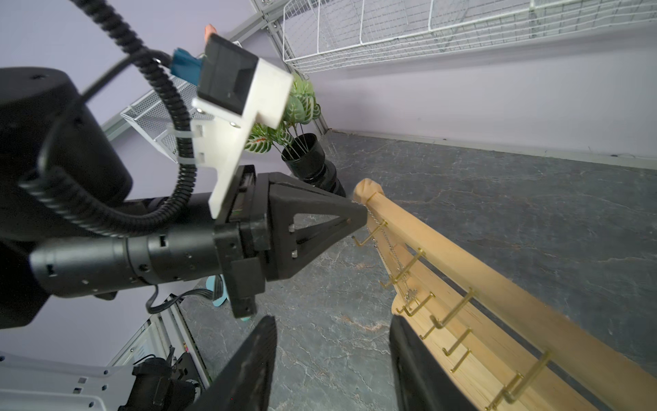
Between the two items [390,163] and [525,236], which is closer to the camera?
[525,236]

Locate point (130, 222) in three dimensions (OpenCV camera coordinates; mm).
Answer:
(-101, 11, 116)

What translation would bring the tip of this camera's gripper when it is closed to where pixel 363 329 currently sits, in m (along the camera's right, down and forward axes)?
(0.058, 0.163, 0.310)

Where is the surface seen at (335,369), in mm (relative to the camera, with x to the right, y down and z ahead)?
(9, 265, 385)

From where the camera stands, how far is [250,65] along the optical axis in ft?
0.35

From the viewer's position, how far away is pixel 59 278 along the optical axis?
0.12 meters

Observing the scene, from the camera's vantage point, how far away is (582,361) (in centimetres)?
10.6

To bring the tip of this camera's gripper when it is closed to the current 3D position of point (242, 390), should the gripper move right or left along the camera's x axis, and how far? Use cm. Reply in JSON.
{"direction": "left", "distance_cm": 2.6}

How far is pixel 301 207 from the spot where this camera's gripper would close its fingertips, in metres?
0.08

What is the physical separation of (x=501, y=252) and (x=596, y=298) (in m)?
0.11

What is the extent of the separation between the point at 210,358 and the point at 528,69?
0.81 metres

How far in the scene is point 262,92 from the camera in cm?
10.9

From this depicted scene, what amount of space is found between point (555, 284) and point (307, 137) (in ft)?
1.63

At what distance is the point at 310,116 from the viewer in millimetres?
511

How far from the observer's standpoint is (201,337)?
535 millimetres

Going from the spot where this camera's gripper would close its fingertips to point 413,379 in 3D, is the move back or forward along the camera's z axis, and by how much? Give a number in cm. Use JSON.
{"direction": "back", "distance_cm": 2.4}

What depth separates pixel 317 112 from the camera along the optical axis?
0.54 metres

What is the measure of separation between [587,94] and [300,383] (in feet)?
2.14

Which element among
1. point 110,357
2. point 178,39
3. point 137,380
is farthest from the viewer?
point 110,357

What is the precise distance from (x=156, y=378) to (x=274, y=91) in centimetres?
49.9

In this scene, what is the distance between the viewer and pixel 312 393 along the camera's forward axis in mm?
378

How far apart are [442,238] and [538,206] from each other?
0.38 meters

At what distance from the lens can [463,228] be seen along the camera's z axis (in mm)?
439

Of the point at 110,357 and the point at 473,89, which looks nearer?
the point at 473,89

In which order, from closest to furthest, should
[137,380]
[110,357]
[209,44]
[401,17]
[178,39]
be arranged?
[209,44]
[137,380]
[401,17]
[178,39]
[110,357]

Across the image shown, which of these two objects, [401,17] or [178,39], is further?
[178,39]

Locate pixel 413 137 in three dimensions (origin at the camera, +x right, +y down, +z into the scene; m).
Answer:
(0.234, -0.164, 0.650)
